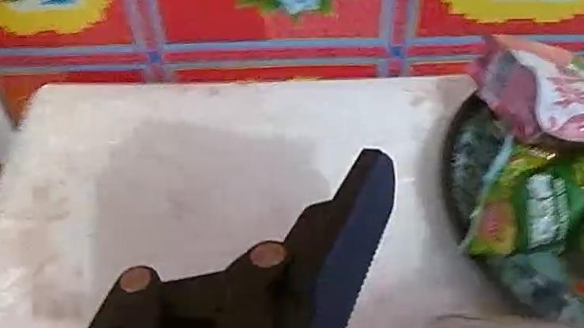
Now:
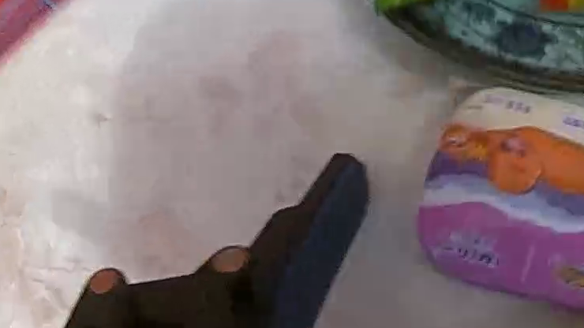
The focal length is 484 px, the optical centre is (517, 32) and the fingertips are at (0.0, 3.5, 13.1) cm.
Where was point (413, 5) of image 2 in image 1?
[488, 256]
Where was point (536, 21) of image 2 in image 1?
[560, 290]
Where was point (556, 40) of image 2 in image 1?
[570, 305]
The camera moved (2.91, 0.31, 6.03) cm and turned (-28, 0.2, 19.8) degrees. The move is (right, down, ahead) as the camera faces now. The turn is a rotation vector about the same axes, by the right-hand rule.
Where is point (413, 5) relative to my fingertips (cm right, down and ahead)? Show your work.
Same point in image 1: (488, 256)
Lens distortion: large, but it mostly cancels out here
With the camera's turn undone = (488, 256) rotated by (28, -0.2, -19.8) degrees = (521, 7)
Disparity in x = 521 - 413 = 108 px
Pixels from centre = 521 - 517 = 4 px
Depth = (focal length × move right - pixels from centre × move ahead) / disparity = (484 × 2.91 - 4 × 6.03) / 108 = (1408.44 - 24.12) / 108 = 1384.32 / 108 = 12.8 cm
Right of the camera = (x - centre x) × depth / focal length = (413 - 517) × 12.8 / 484 = -2.8 cm
Down from the camera = (y - centre y) × depth / focal length = (5 - 32) × 12.8 / 484 = -0.7 cm
Offset = (right, down, depth) - fingertips = (-2.8, -0.7, 12.8) - (0.0, 3.5, 13.1) = (-2.8, -4.2, -0.3) cm
Between the fingers? no
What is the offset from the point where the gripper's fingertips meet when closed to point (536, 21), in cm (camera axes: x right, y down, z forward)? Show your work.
Same point in image 1: (560, 290)
Lens distortion: too large to triangulate
Estimated depth ≈ 13.4 cm
Right of the camera = (x - centre x) × depth / focal length = (536 - 517) × 13.4 / 484 = 0.5 cm
Down from the camera = (y - centre y) × depth / focal length = (21 - 32) × 13.4 / 484 = -0.3 cm
Offset = (right, down, depth) - fingertips = (0.5, -0.3, 13.4) - (0.0, 3.5, 13.1) = (0.5, -3.8, 0.3) cm
Between the fingers? no
